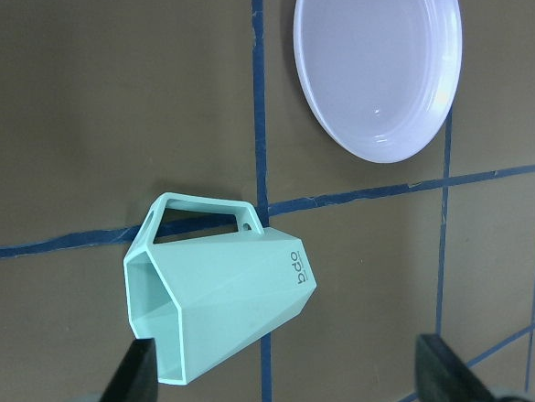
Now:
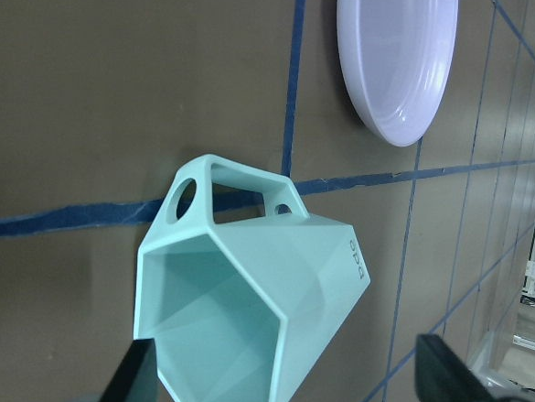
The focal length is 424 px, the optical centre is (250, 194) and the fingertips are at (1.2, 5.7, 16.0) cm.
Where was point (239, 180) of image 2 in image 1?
[203, 207]
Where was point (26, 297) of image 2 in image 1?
[48, 291]
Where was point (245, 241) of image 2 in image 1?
[175, 255]
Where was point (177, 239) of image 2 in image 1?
[135, 254]
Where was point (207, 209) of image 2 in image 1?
[150, 234]
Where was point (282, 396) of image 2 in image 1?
[194, 365]
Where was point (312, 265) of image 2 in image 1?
[232, 272]
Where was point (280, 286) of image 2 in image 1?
[188, 287]
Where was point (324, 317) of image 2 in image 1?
[237, 310]
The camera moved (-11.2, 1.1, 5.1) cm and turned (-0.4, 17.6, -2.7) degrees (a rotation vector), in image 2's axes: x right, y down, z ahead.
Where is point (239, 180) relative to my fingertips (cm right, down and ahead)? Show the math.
Match in image 1: (203, 207)
Lens distortion: small
Without the rotation = (203, 207) rotated by (0.4, -17.6, 2.7) degrees = (61, 199)
Parallax in x = 61 - 239 = -178 px
Pixels from centre = 61 - 250 = -189 px
Depth = (focal length × move right - pixels from centre × move ahead) / parallax = (424 × (-11.2) - (-189) × 5.1) / (-178) = (-4748.8 - (-963.9)) / (-178) = -3784.9 / (-178) = 21.3 cm
Right of the camera = (x - centre x) × depth / focal length = (239 - 250) × 21.3 / 424 = -0.6 cm
Down from the camera = (y - centre y) × depth / focal length = (180 - 194) × 21.3 / 424 = -0.7 cm
From the fingertips = (right, down, depth) - fingertips = (-0.6, -0.7, 21.3) - (1.2, 5.7, 16.0) = (-1.8, -6.4, 5.3) cm
Between the fingers? no
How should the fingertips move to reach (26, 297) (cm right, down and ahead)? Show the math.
Match in image 1: (48, 291)
Lens distortion: small
Without the rotation = (48, 291) rotated by (0.4, -17.6, 2.7) degrees = (-152, 295)
Parallax in x = -152 - 26 = -178 px
Pixels from centre = -152 - 250 = -402 px
Depth = (focal length × move right - pixels from centre × move ahead) / parallax = (424 × (-11.2) - (-402) × 5.1) / (-178) = (-4748.8 - (-2050.2)) / (-178) = -2698.6 / (-178) = 15.2 cm
Right of the camera = (x - centre x) × depth / focal length = (26 - 250) × 15.2 / 424 = -8.0 cm
Down from the camera = (y - centre y) × depth / focal length = (297 - 194) × 15.2 / 424 = 3.7 cm
From the fingertips = (right, down, depth) - fingertips = (-8.0, 3.7, 15.2) - (1.2, 5.7, 16.0) = (-9.2, -2.0, -0.8) cm
Between the fingers? no
